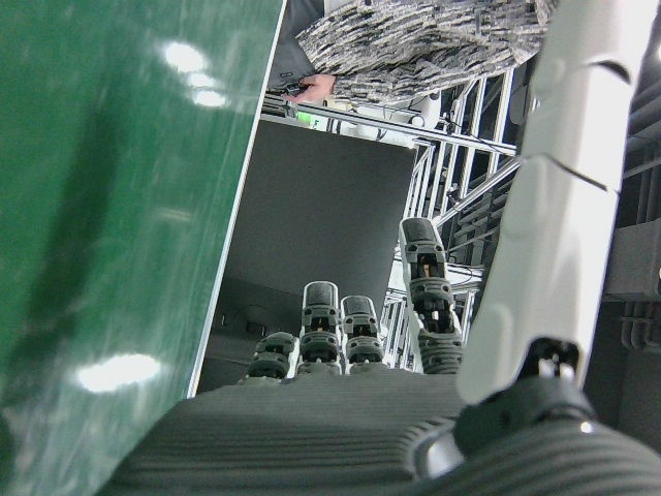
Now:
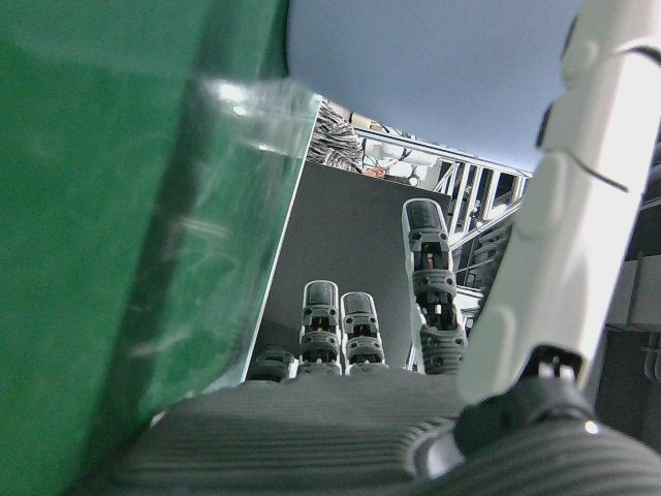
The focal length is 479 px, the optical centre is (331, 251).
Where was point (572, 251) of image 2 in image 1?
moved
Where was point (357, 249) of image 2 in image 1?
[330, 206]
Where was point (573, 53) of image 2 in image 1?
moved
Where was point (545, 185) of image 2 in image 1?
moved
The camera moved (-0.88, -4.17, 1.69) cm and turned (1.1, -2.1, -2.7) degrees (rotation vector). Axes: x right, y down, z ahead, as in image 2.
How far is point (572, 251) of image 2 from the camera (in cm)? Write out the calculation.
Same point in image 1: it moved, so can't triangulate
Depth ≈ 6.7 cm
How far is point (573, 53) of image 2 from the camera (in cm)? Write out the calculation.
Same point in image 1: it moved, so can't triangulate
Depth ≈ 7.2 cm
